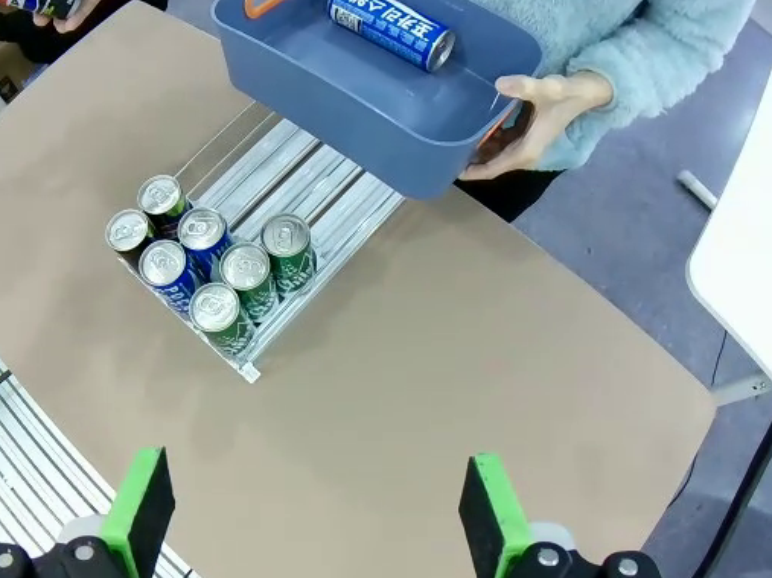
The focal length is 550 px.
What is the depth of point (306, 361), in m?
0.660
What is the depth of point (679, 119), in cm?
174.1
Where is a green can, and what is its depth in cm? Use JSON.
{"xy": [220, 317], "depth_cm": 53.7}
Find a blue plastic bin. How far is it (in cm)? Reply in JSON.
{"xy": [405, 145], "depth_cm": 41.7}
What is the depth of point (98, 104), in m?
0.810
